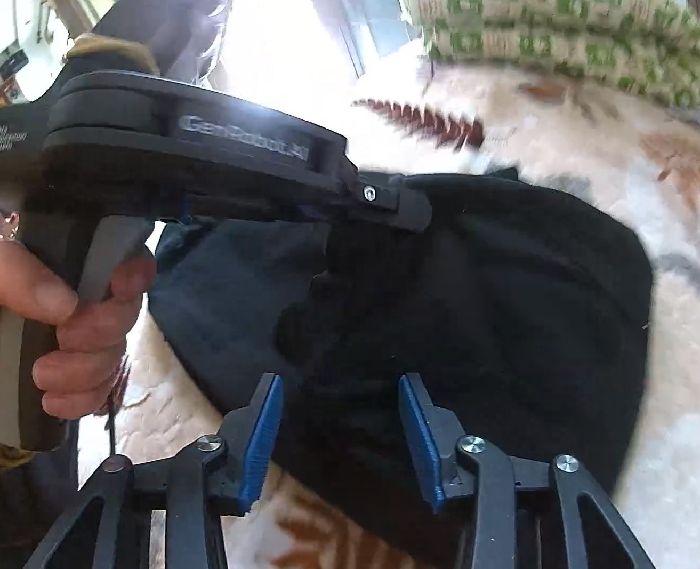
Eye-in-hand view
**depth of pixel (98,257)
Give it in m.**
0.082 m

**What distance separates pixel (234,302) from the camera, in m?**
0.206 m

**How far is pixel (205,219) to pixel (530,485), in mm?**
274 mm

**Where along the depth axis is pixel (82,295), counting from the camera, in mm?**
81 mm

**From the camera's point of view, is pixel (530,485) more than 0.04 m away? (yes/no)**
Yes

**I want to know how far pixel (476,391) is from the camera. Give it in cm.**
13.5 cm

